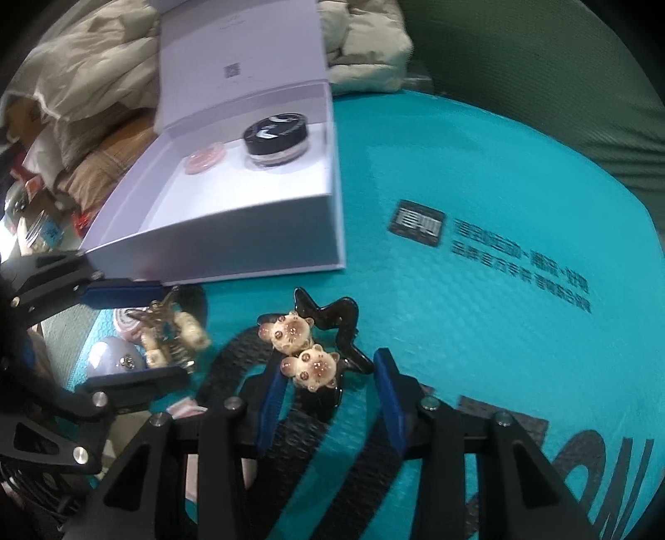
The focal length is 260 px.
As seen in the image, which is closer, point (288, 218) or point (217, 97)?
point (288, 218)

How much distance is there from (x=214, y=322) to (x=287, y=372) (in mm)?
82

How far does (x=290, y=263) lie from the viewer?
15.5 centimetres

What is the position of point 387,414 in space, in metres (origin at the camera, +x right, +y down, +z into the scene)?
(0.022, 0.048, 0.087)

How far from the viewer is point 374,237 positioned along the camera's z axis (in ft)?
0.570

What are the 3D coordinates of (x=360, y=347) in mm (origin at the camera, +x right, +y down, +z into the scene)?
(17, 33, 140)

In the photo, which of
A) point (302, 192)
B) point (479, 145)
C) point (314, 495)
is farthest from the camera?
point (479, 145)

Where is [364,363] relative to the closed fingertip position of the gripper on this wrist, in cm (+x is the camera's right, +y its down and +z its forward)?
(1.5, -0.1, -1.5)

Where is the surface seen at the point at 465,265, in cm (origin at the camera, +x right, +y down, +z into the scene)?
(9.2, -1.5, 15.5)

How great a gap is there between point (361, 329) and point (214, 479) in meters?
0.112

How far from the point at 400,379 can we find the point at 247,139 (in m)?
0.239

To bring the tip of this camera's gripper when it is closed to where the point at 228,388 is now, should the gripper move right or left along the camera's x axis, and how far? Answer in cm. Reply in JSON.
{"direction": "left", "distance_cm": 6.1}

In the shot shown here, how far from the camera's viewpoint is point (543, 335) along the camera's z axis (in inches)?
4.85

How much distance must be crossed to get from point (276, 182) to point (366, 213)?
0.290 ft

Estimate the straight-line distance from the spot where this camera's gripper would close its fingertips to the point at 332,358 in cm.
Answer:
2.5

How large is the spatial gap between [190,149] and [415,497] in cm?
42.4

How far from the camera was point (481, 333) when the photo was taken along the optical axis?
0.133 meters

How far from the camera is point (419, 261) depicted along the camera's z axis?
161 mm

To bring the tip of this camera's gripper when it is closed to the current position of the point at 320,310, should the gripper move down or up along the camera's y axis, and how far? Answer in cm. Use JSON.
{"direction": "up", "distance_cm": 2.5}

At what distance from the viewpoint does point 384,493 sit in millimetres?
99

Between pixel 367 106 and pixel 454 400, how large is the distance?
0.355 metres

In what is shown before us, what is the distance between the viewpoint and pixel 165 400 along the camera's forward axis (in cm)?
13.5

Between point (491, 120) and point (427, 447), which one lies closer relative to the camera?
point (427, 447)

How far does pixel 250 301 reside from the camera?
0.529ft

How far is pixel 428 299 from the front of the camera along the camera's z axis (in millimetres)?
148

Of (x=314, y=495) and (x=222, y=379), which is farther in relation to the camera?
(x=222, y=379)

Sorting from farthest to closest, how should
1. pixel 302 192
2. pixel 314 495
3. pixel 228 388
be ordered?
pixel 302 192 → pixel 228 388 → pixel 314 495
